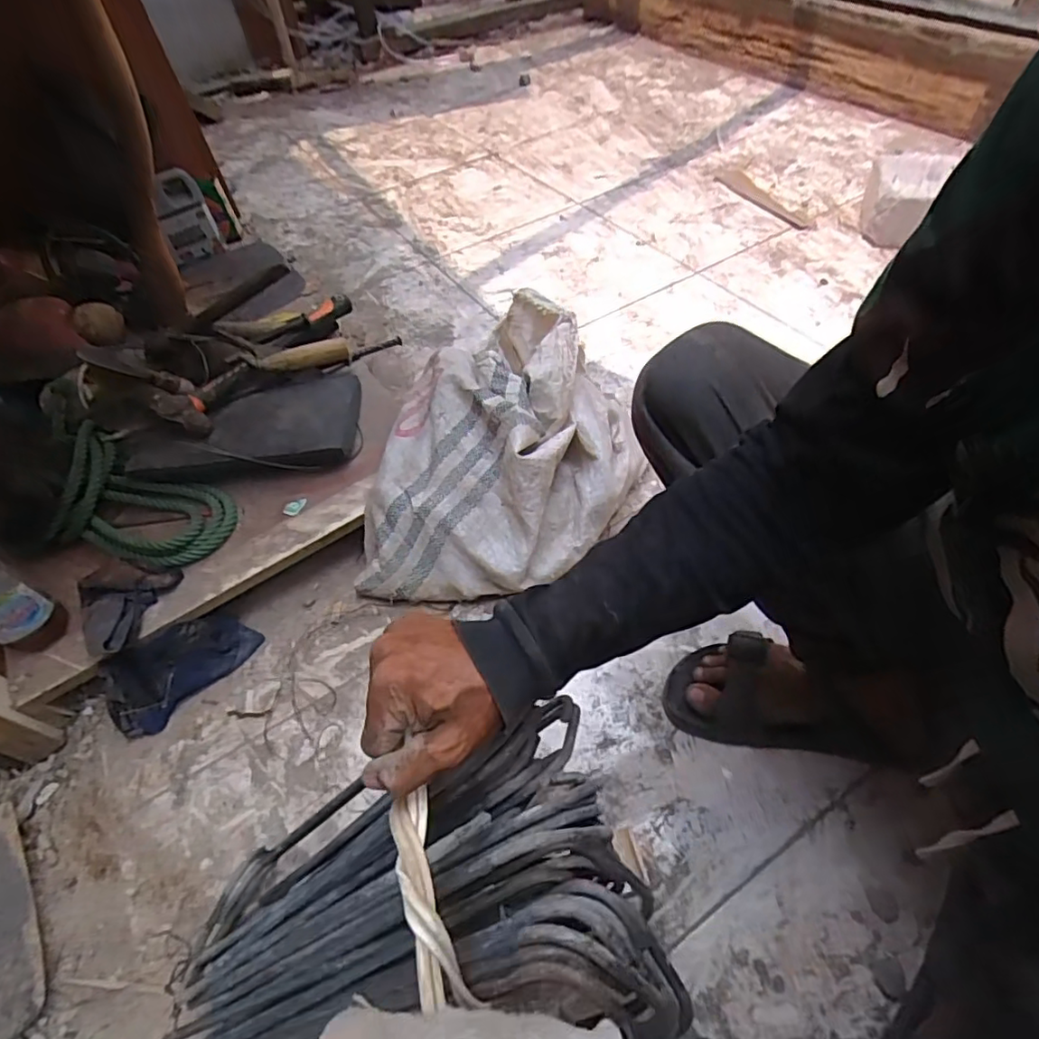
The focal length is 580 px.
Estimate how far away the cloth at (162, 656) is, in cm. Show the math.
Endpoints: (84, 639), (264, 639)
Real span ≈ 20.8 cm
Span in pixels = 264 − 84 = 180 px
Distance from the camera = focal length × real span ÷ span in pixels = 580 × 20.8 ÷ 180 = 67.0 cm
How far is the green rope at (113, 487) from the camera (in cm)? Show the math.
Endpoints: (66, 477), (236, 527)
Real span ≈ 22.8 cm
Span in pixels = √((236 − 66)² + (527 − 477)²) = 177 px
Distance from the camera = focal length × real span ÷ span in pixels = 580 × 22.8 ÷ 177 = 74.7 cm
